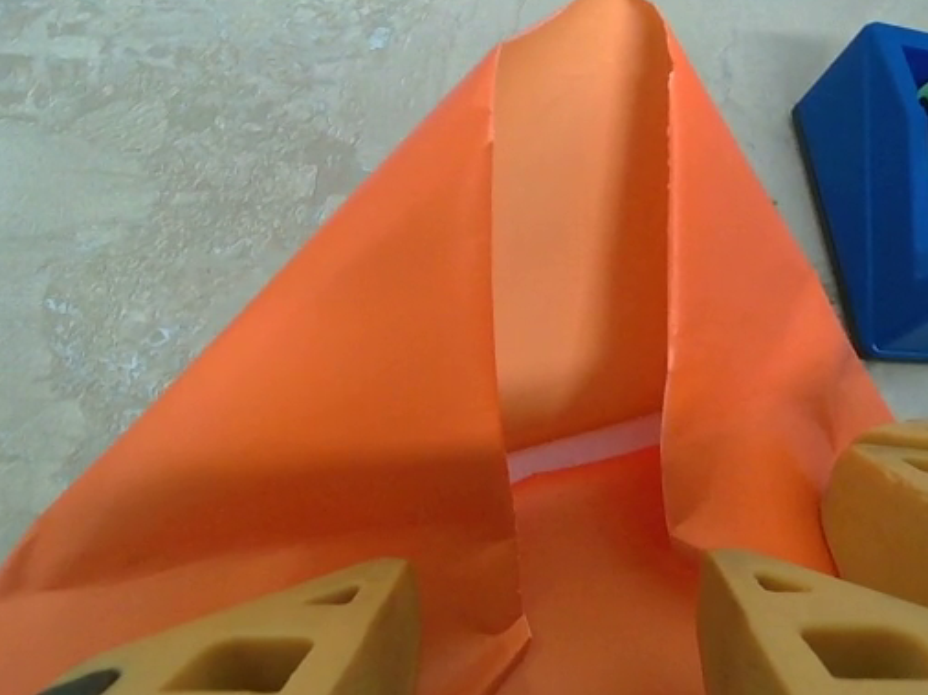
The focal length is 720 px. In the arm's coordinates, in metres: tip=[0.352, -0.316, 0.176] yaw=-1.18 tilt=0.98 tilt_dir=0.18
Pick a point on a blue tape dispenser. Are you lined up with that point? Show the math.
Blue tape dispenser: at (921, 219)
Spot straight below the gripper: (396, 654)
Gap right in the picture ≈ 0.198 m
Gap up in the picture ≈ 0.174 m
Picture right, in the arm's axes = (cos(yaw), sin(yaw)) = (cos(-1.18), sin(-1.18)) = (0.381, -0.925)
Picture up, in the arm's axes = (-sin(yaw), cos(yaw)) = (0.925, 0.381)
Move = gap right × picture right + gap up × picture up = 0.198 × (0.381, -0.925) + 0.174 × (0.925, 0.381) = (0.236, -0.117) m
New position = tip + move = (0.352, -0.316) + (0.236, -0.117) = (0.588, -0.433) m
Length of the move = √(0.236² + (-0.117)²) = 0.263 m
Lined up (within 0.02 m)? 0.263 ≥ 0.02, so no
